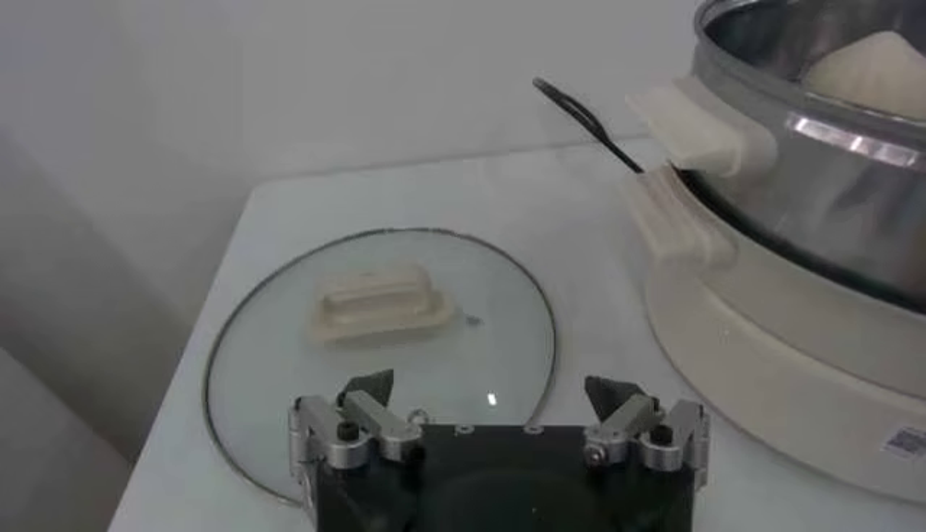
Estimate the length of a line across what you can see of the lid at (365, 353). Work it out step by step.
Physical size ≈ 28.4 cm
Edge pixels: (205, 409), (543, 293)
Size in pixels = √((543 − 205)² + (409 − 293)²) = 357 px
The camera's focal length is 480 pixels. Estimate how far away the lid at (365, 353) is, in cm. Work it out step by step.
Distance = focal length × physical size ÷ size in pixels = 480 × 28.4 ÷ 357 = 38.2 cm
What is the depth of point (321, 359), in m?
0.38
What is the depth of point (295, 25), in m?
0.49
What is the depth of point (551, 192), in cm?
54.5
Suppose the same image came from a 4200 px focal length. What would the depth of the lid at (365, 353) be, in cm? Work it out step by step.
Distance = focal length × physical size ÷ size in pixels = 4200 × 28.4 ÷ 357 = 334.1 cm
